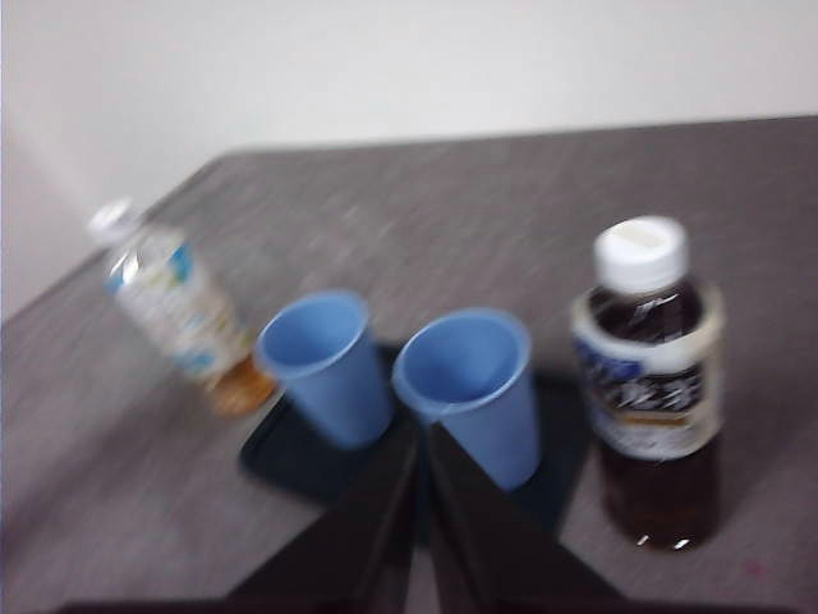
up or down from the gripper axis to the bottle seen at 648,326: down
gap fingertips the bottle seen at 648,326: 150 millimetres
